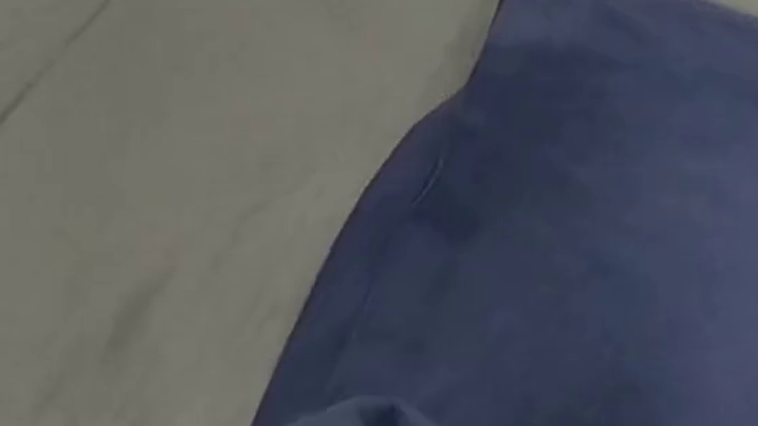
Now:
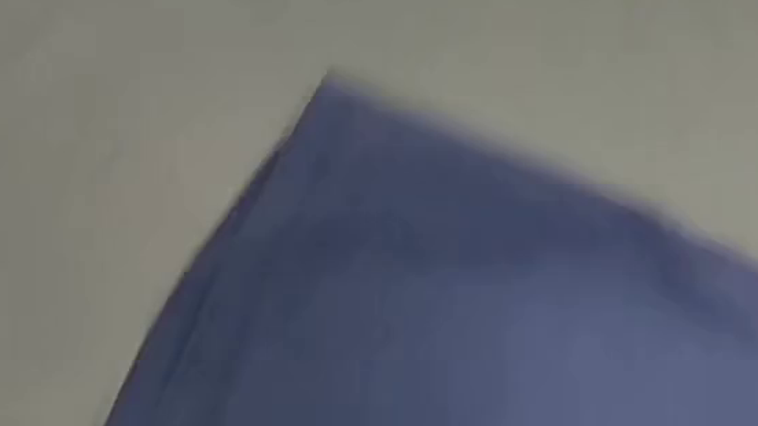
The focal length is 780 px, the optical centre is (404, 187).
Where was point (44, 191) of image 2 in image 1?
[27, 389]
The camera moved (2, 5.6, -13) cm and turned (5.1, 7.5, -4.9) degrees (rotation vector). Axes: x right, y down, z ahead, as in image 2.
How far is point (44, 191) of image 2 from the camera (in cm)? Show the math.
Same point in image 1: (27, 389)
Lens distortion: too large to triangulate
Estimated depth: about 29.4 cm
